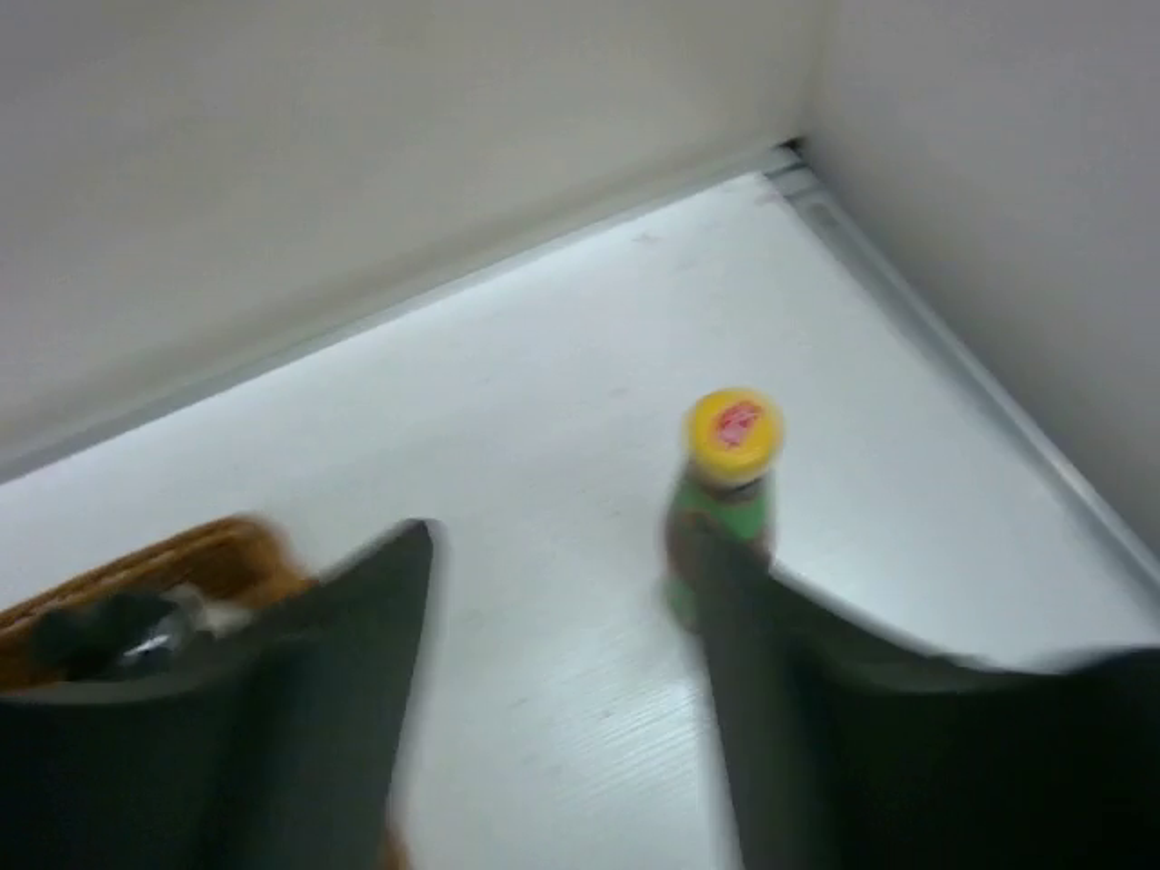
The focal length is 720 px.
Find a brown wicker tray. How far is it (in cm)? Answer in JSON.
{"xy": [231, 557], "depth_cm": 40.8}
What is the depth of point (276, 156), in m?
0.422
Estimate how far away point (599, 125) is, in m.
0.501
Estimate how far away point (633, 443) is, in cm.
46.5
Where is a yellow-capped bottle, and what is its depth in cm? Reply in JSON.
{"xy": [734, 430], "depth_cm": 24.8}
